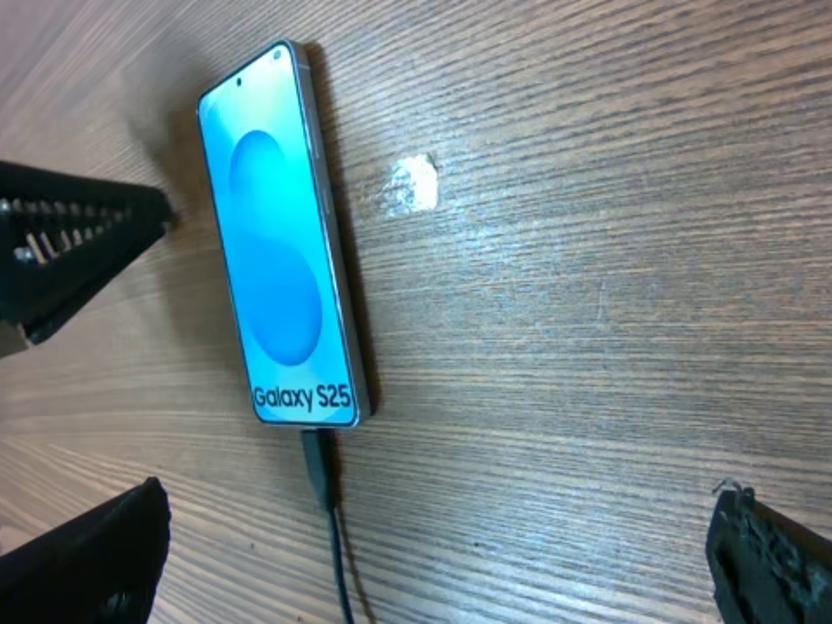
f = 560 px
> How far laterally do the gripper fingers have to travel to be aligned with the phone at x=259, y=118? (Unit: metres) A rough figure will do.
left: 0.07 m
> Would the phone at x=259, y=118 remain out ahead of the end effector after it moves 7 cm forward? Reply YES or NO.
YES
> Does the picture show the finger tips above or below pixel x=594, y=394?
below
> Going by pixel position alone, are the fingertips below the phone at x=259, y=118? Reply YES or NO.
YES
